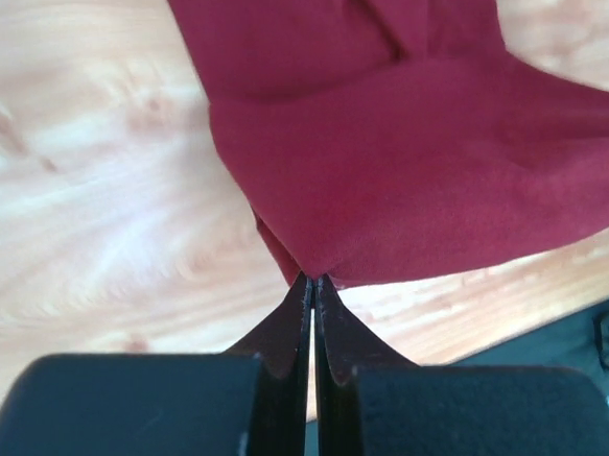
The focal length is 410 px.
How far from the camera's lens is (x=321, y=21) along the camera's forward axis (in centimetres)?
28.4

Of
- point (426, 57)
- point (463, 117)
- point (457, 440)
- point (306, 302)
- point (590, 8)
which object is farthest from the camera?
point (590, 8)

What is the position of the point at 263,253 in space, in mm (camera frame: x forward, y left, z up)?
(314, 31, -19)

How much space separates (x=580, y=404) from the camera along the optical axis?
0.031m

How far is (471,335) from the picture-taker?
375mm

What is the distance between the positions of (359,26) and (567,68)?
7.73 inches

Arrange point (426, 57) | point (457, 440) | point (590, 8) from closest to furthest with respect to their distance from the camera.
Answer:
1. point (457, 440)
2. point (426, 57)
3. point (590, 8)

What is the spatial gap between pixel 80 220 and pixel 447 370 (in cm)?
29.7

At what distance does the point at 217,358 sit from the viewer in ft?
0.112

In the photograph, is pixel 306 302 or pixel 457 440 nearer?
pixel 457 440

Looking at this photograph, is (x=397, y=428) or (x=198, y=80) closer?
(x=397, y=428)

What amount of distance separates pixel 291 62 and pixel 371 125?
75 mm

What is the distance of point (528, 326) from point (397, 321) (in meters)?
0.143

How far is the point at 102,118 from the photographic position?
271mm

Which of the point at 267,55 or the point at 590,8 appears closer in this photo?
the point at 267,55

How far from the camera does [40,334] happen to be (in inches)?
11.35

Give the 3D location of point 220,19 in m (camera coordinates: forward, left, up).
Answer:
(0.272, 0.056, 0.140)

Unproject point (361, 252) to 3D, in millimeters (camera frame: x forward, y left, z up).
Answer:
(156, -22, -9)

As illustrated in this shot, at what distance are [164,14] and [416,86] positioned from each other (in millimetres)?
177

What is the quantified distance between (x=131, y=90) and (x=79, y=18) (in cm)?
5.0

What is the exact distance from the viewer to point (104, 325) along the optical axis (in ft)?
0.975

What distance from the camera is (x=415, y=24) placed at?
294 millimetres

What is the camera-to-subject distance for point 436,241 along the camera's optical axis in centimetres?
16.7
